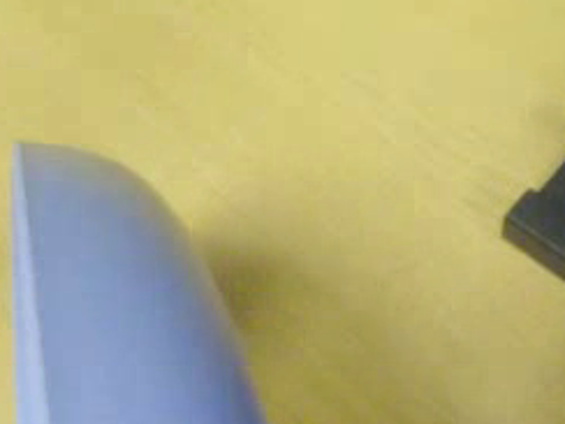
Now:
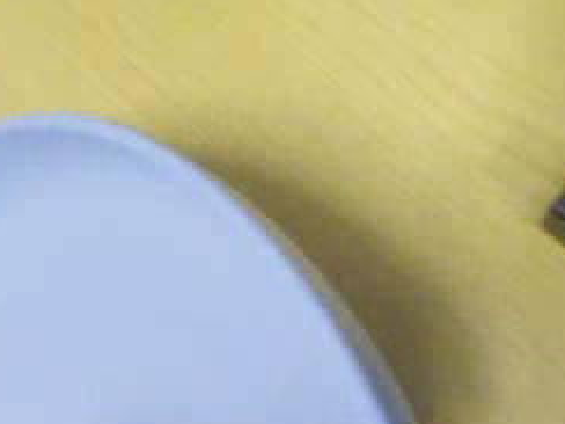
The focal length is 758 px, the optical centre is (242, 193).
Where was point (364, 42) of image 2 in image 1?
[378, 115]
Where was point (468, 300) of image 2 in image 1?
[456, 289]
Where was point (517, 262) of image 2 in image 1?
[490, 263]
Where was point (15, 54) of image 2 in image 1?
[107, 123]
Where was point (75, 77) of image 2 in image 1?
[158, 141]
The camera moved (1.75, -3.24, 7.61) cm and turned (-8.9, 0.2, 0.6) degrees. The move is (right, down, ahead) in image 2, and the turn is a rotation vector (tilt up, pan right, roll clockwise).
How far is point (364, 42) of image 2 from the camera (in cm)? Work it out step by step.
In image 1: (378, 115)
Lens distortion: too large to triangulate
Depth by eye ≈ 21.5 cm
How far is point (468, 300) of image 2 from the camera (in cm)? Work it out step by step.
In image 1: (456, 289)
Lens distortion: too large to triangulate
Depth by eye ≈ 17.9 cm
